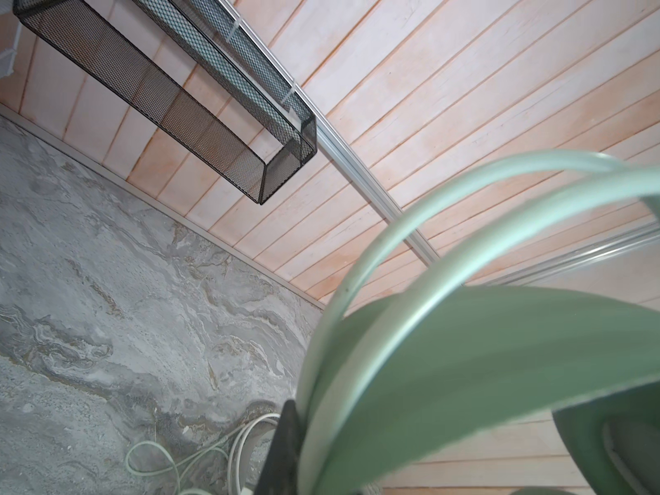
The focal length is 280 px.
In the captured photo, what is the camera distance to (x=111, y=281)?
452 mm

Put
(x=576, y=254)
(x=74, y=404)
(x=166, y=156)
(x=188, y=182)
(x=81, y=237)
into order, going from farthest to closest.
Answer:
(x=576, y=254) → (x=188, y=182) → (x=166, y=156) → (x=81, y=237) → (x=74, y=404)

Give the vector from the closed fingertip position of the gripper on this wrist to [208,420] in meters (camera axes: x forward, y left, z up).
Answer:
(0.393, 0.216, -0.245)

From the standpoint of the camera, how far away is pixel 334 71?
0.472m

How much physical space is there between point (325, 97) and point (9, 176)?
0.530m

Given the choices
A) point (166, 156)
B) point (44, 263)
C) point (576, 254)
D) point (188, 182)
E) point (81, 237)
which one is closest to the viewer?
point (44, 263)

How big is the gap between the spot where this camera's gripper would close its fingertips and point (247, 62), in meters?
0.459

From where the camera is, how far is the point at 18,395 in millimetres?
313

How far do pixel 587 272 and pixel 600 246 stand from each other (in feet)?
0.218

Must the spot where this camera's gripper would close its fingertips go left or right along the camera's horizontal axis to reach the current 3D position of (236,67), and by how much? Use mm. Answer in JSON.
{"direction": "left", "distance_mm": 107}

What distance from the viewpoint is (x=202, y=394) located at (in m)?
0.496

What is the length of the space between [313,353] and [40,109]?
68.9cm

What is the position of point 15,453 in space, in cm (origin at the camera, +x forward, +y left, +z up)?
(29.2, 38.1, -23.3)

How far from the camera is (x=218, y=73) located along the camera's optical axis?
0.330 m

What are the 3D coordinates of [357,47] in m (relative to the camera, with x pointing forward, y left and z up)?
(0.452, -0.040, 0.294)

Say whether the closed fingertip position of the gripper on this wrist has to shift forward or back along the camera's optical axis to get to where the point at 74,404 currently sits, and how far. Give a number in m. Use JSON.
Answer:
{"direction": "forward", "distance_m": 0.259}

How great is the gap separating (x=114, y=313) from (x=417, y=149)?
63.1cm

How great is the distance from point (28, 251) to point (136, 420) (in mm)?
293

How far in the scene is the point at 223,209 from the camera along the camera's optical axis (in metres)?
0.653

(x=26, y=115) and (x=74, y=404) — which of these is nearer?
(x=74, y=404)

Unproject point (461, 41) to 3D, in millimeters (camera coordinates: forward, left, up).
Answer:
(464, -202, 300)

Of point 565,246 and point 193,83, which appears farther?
point 565,246

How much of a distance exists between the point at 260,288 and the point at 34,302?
1.434ft

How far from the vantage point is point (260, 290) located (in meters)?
0.721

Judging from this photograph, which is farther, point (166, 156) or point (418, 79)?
point (166, 156)

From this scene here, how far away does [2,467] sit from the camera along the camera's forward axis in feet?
0.920

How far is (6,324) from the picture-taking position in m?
0.329
